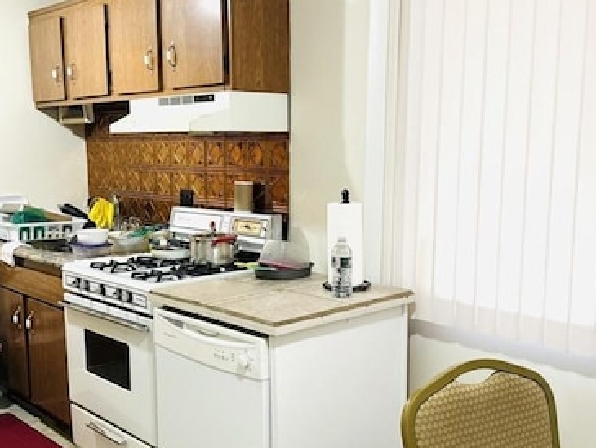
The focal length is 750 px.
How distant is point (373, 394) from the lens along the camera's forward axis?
2.54 metres

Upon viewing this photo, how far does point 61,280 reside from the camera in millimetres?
3398

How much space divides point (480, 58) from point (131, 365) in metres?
1.72

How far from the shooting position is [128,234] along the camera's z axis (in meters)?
3.78

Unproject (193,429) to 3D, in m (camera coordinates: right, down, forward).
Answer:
(-0.36, 0.71, 2.54)

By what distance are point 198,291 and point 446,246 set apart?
893 millimetres

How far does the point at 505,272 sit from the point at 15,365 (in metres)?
2.78

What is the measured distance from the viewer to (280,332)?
2.19 m

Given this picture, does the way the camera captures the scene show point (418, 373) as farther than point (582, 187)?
Yes

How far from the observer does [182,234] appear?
12.1 ft

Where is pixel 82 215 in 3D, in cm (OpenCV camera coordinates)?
(-126, -5, 435)

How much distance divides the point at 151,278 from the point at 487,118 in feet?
4.62

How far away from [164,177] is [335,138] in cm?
134

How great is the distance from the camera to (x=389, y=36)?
270 cm

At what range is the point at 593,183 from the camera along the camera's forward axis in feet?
7.13

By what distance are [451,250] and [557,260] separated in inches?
15.6

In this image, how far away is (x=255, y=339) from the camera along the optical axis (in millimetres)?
2249

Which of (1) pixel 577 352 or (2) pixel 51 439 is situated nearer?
(1) pixel 577 352

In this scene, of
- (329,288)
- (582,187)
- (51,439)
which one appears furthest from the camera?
(51,439)

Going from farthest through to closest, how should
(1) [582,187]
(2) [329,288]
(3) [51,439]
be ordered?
(3) [51,439] > (2) [329,288] > (1) [582,187]

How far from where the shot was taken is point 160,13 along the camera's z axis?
128 inches

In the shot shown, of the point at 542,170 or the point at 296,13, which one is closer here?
the point at 542,170

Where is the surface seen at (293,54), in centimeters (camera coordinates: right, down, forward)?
(-2, -70, 314)
